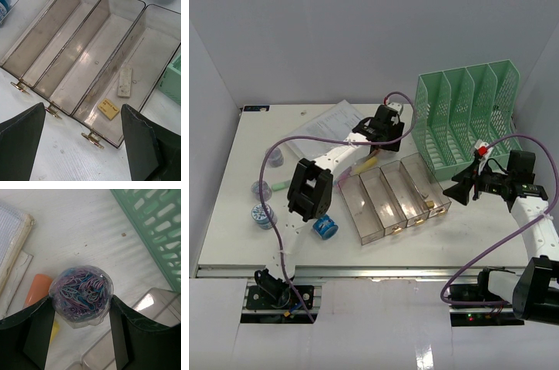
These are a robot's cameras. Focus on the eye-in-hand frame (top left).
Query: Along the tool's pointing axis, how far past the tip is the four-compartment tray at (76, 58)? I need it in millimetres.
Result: Roughly 189 mm ahead of the tips.
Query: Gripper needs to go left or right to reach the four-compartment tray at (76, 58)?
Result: The answer is left.
